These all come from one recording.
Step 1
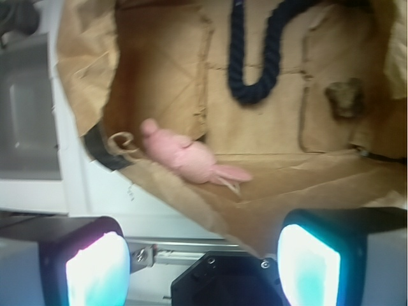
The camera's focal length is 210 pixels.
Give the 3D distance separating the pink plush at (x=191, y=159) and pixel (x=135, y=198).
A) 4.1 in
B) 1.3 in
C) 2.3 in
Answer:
A) 4.1 in
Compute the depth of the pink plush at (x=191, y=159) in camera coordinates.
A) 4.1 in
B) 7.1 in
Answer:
B) 7.1 in
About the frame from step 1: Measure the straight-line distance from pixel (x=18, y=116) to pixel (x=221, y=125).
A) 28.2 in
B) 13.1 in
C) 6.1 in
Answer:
B) 13.1 in
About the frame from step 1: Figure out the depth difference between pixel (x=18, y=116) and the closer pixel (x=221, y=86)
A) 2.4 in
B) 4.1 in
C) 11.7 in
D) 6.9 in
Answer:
B) 4.1 in
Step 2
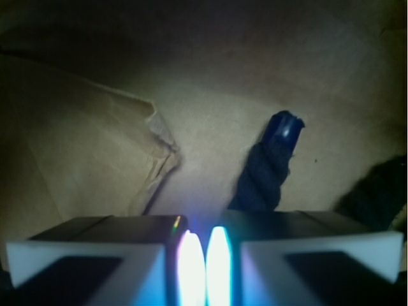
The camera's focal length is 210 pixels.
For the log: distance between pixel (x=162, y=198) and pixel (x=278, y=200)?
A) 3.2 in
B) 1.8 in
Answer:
B) 1.8 in
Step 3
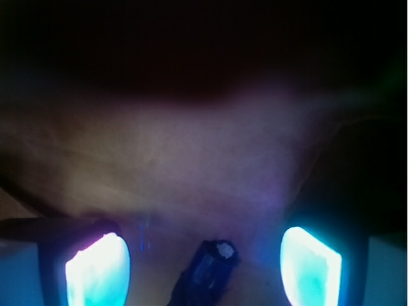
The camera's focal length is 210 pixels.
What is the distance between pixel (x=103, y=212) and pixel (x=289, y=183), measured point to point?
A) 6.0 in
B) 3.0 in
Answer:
B) 3.0 in
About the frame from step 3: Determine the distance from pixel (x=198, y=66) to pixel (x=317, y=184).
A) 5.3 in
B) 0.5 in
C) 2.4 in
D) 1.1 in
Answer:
C) 2.4 in
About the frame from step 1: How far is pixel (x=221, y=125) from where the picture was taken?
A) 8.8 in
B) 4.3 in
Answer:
A) 8.8 in
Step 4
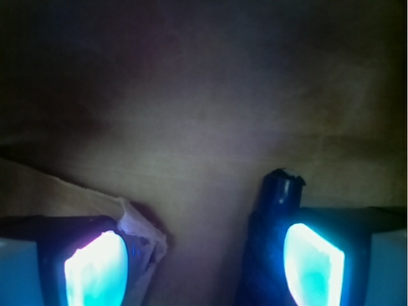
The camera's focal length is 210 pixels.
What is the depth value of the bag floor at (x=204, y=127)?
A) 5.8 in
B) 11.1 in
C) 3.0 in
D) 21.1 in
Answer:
C) 3.0 in
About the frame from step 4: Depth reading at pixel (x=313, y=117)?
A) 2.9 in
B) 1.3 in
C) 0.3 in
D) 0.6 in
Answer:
A) 2.9 in
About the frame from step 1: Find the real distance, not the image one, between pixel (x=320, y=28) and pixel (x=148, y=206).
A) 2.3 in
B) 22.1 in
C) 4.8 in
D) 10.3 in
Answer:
D) 10.3 in
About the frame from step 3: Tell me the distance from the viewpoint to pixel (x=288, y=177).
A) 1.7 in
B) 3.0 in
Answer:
B) 3.0 in
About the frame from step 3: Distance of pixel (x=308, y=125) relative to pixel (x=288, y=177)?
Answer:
0.8 in.
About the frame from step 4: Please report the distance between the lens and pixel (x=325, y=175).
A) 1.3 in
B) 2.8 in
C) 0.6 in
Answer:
B) 2.8 in
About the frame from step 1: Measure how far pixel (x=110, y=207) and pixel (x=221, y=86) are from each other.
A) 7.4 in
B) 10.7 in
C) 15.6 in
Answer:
A) 7.4 in
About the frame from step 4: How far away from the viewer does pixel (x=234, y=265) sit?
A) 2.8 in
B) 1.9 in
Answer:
A) 2.8 in
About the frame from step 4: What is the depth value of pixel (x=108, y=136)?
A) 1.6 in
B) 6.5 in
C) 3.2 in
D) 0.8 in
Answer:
C) 3.2 in
